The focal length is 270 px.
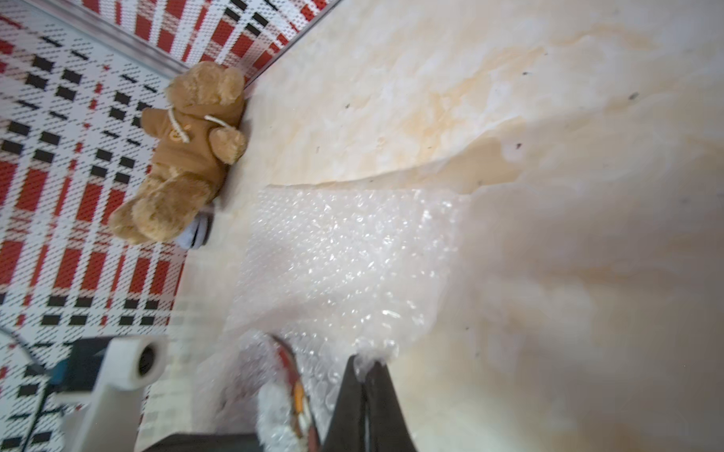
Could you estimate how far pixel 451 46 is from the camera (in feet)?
0.55

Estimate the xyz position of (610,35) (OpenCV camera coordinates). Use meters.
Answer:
(0.100, -0.072, 0.107)

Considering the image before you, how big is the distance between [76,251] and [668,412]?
29.32 inches

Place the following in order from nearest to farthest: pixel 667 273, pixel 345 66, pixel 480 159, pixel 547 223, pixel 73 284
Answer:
pixel 667 273, pixel 547 223, pixel 480 159, pixel 345 66, pixel 73 284

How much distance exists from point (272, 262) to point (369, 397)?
8.34 inches

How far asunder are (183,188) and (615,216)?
0.47 meters

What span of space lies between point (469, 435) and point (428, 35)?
0.714ft

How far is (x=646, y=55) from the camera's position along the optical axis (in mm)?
98

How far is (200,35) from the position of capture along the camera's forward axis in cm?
48.1

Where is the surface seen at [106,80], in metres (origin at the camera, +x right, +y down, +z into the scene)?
(-0.499, -0.265, 0.519)

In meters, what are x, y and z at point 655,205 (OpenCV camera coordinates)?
(0.096, -0.006, 0.087)

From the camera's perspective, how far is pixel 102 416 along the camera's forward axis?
17.3 centimetres

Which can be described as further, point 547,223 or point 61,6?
point 61,6

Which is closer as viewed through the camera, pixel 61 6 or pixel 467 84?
pixel 467 84

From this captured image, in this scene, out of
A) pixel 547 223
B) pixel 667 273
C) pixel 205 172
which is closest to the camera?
pixel 667 273

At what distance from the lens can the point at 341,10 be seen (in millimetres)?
299

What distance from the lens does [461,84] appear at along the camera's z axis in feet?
0.51

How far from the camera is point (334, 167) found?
0.23 meters

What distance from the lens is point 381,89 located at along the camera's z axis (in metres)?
0.21

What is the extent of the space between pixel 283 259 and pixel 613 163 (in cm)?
23.1

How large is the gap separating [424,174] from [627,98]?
0.284 ft

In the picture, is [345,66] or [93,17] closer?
[345,66]

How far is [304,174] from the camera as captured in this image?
0.27 m
